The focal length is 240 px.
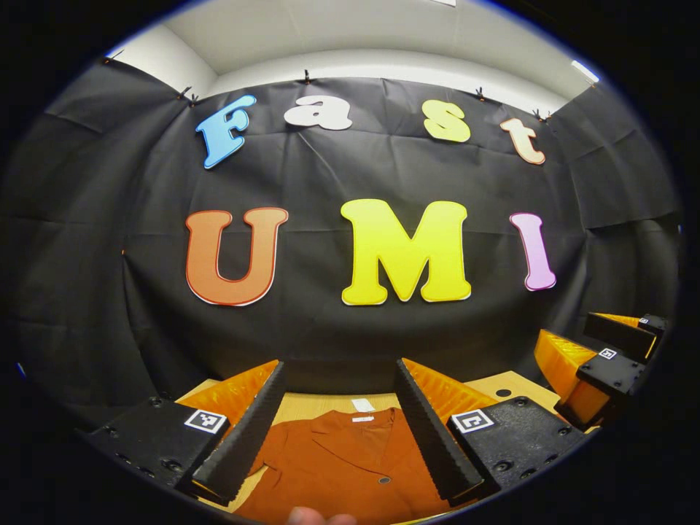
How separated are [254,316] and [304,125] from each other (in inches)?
27.38

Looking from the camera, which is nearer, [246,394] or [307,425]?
[246,394]

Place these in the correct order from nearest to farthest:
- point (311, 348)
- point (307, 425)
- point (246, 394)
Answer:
1. point (246, 394)
2. point (307, 425)
3. point (311, 348)

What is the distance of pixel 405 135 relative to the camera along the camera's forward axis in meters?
0.653

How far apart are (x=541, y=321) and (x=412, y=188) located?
0.670 m

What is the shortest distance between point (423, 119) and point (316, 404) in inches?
43.86

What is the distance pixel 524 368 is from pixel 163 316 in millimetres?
1271

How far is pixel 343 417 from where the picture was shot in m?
0.485

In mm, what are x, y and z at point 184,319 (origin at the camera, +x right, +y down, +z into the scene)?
(-504, 194, 564)

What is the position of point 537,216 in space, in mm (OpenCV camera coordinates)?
(644, -181, 598)

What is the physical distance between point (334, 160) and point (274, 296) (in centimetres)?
46.2

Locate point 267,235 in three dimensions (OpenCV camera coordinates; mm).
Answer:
(-223, -82, 598)

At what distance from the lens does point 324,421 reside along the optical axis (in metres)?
0.454

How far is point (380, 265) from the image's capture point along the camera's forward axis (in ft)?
1.923

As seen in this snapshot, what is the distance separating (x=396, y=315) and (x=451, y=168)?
1.732ft

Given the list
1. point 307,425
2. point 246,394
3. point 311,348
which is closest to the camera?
point 246,394

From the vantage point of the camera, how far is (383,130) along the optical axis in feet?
2.140

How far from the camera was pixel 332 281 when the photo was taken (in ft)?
1.925

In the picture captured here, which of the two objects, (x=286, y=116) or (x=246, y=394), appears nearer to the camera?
(x=246, y=394)

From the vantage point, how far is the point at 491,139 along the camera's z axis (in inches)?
25.40

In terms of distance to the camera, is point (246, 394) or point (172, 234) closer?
point (246, 394)

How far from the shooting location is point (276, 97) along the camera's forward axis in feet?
2.137

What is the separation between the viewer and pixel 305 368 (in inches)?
22.92
